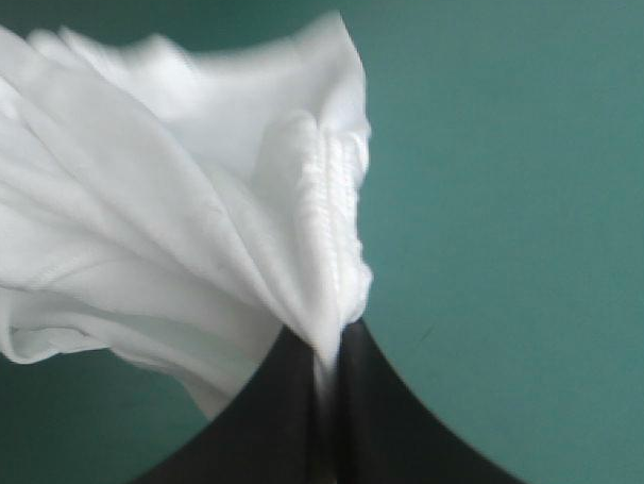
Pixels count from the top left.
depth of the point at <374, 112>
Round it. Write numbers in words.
Thirty-one centimetres.
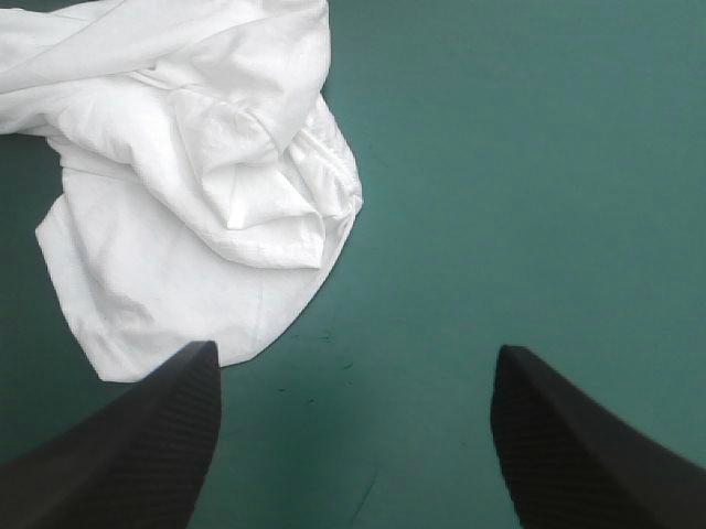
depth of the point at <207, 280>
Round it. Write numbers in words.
Thirty-five centimetres.
